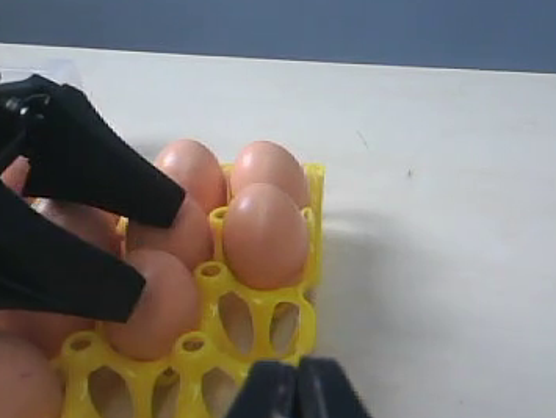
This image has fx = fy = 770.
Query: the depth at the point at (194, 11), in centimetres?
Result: ~111.9 centimetres
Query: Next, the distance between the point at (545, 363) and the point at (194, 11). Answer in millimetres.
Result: ~878 millimetres
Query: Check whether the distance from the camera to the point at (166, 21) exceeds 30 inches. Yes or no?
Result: yes
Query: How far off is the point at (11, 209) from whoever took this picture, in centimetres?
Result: ~27.2 centimetres
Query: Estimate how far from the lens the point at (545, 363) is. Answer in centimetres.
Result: ~35.4 centimetres
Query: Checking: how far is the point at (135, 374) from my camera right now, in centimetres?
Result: ~32.2 centimetres
